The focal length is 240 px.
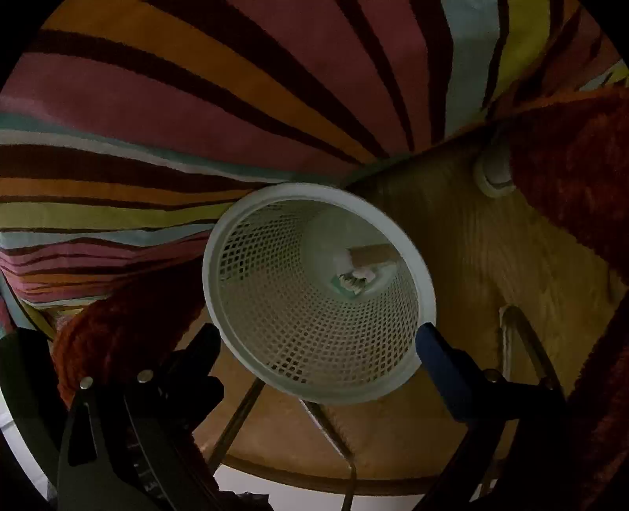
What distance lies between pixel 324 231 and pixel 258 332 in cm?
18.0

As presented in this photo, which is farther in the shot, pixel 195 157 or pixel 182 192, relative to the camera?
pixel 182 192

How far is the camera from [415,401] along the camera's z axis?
1.469ft

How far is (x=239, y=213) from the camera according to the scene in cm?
20.9

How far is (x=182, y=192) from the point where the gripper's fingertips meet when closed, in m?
0.119

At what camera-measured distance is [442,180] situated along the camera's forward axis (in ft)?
1.112

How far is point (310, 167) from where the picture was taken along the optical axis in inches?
7.24

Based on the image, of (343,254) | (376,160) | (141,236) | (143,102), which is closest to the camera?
(143,102)

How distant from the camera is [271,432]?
679 millimetres

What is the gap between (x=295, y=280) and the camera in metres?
0.396

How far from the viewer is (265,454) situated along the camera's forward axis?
752 millimetres

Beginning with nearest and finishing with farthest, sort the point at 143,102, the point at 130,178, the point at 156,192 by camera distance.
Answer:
the point at 143,102 < the point at 130,178 < the point at 156,192

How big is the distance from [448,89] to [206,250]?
0.854 feet

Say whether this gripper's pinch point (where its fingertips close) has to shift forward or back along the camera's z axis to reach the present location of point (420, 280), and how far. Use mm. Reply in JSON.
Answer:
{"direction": "forward", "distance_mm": 44}

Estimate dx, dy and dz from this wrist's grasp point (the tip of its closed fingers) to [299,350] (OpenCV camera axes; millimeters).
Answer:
(-29, 93, 188)

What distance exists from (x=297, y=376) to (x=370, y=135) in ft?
0.919

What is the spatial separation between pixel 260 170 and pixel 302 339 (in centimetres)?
26.0

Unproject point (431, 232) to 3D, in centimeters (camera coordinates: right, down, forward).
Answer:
(18.2, -4.0, 36.3)

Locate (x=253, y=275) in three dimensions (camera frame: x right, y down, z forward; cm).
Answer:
(-8.9, 2.4, 31.7)

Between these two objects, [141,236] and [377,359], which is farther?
[377,359]

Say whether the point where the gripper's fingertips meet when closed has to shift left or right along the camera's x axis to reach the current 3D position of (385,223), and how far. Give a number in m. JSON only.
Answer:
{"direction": "right", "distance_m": 0.047}

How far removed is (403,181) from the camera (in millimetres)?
361

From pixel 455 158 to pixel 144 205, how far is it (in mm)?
410

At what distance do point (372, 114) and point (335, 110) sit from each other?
0.030 m

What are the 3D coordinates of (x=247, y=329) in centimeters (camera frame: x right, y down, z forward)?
(-9.4, 9.5, 29.7)

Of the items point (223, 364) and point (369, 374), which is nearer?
point (369, 374)

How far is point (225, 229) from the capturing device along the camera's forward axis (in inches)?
8.83
